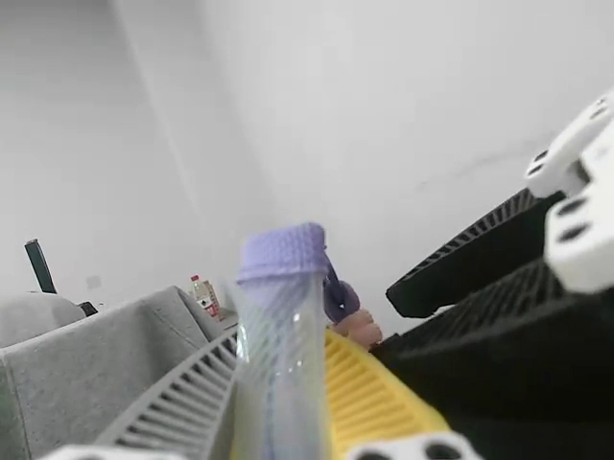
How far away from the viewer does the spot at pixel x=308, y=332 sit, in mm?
About 126 millimetres.

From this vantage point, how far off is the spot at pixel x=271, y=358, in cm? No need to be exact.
About 12 centimetres.

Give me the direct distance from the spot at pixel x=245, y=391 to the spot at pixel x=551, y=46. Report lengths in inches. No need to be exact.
About 30 inches.

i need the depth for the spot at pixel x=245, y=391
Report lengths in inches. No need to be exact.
About 5 inches.

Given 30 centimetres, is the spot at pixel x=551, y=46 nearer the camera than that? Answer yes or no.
No.

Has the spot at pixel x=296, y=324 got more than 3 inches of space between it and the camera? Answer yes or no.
Yes.

